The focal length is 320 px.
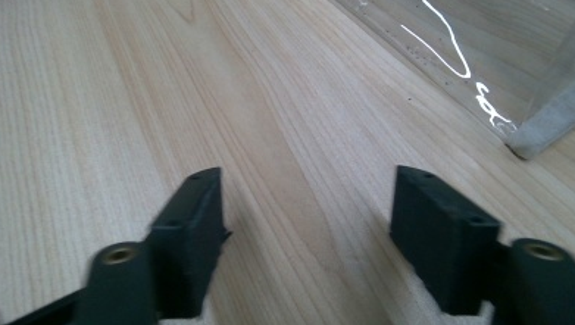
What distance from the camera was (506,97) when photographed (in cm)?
13.6

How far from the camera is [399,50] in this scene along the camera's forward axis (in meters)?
0.154

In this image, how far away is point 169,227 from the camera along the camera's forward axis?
0.202ft

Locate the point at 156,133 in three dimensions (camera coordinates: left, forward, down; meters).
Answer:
(0.052, 0.125, -0.012)

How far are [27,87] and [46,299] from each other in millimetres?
97

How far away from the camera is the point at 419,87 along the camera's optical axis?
140mm

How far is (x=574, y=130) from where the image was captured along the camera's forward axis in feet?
0.421

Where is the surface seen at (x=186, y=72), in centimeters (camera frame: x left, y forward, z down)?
(4.6, 14.3, -4.0)

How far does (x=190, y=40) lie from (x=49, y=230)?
0.336 feet

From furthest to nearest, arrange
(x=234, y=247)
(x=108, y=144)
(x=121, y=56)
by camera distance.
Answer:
1. (x=121, y=56)
2. (x=108, y=144)
3. (x=234, y=247)

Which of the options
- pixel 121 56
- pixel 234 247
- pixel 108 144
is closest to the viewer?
pixel 234 247

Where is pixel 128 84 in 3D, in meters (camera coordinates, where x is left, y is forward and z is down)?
(0.070, 0.139, -0.034)

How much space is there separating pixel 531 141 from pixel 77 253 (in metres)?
0.165

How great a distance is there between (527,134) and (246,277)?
4.60 inches

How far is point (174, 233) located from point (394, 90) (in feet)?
0.365

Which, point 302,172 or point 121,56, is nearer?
point 302,172

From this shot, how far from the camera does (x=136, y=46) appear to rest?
6.02 inches

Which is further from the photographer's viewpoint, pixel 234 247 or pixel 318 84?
pixel 318 84

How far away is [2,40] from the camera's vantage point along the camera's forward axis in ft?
0.502

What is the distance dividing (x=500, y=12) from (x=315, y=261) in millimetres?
168

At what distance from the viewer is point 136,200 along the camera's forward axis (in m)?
0.109

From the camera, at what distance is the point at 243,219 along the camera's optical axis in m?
0.106

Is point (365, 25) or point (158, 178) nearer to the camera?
point (158, 178)
